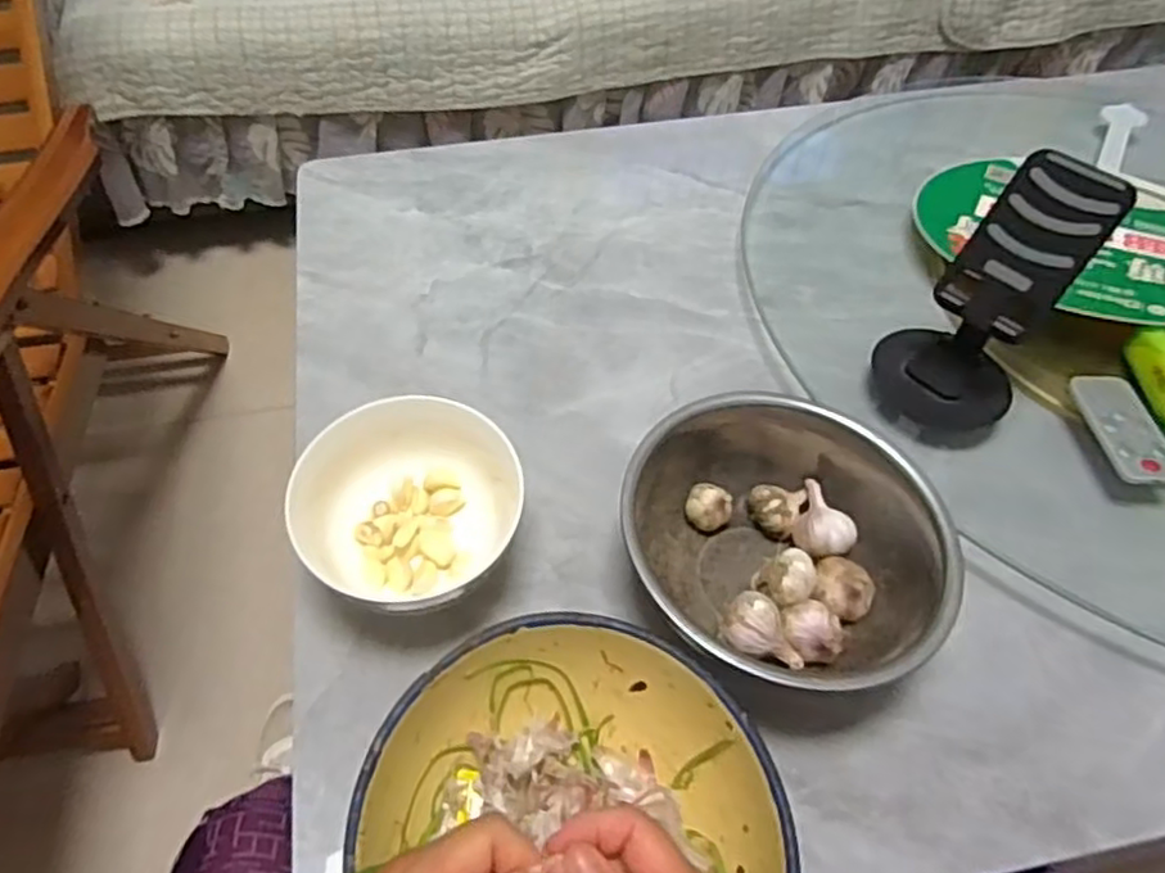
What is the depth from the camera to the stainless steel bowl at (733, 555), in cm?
46.7
